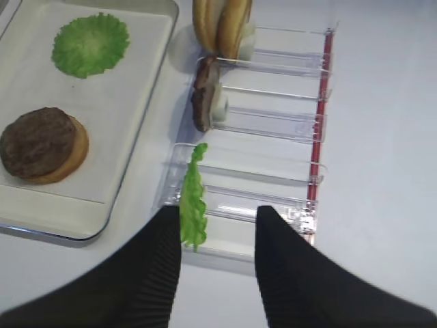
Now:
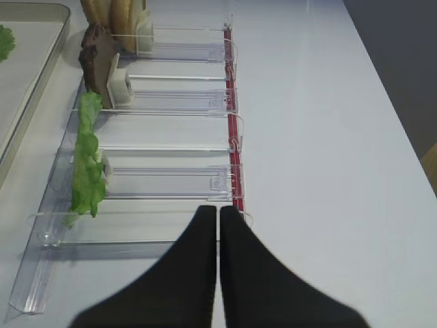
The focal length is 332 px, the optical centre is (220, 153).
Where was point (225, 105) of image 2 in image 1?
[312, 133]
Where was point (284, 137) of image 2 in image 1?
[364, 175]
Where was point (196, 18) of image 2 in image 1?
[298, 16]
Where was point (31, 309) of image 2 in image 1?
hidden
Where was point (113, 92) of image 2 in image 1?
[213, 115]
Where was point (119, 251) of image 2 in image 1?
[208, 262]
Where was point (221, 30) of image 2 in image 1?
[323, 34]
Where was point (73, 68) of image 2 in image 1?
[178, 73]
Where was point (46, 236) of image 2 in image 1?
hidden
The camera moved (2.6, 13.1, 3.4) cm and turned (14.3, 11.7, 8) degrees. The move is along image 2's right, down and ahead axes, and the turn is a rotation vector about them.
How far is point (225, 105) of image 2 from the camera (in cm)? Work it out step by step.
Match in image 1: (312, 133)
Lens distortion: small
Corrected for the turn = (312, 133) rotated by (-14.3, -11.7, -8) degrees = (245, 208)
Parallax in y = 208 − 105 = 103 px
Pixels from centre = 208 − 153 = 55 px
Depth = (focal length × move down − pixels from centre × move ahead) / parallax = (332 × 13.1 − 55 × 3.4) / 103 = (4349.2 − 187) / 103 = 4162.2 / 103 = 40.4 cm
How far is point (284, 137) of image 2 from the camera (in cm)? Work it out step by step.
Match in image 1: (364, 175)
Lens distortion: small
Corrected for the turn = (364, 175) rotated by (-14.3, -11.7, -8) degrees = (300, 241)
Parallax in y = 241 − 137 = 104 px
Pixels from centre = 241 − 153 = 88 px
Depth = (focal length × move down − pixels from centre × move ahead) / parallax = (332 × 13.1 − 88 × 3.4) / 104 = (4349.2 − 299.2) / 104 = 4050 / 104 = 38.9 cm
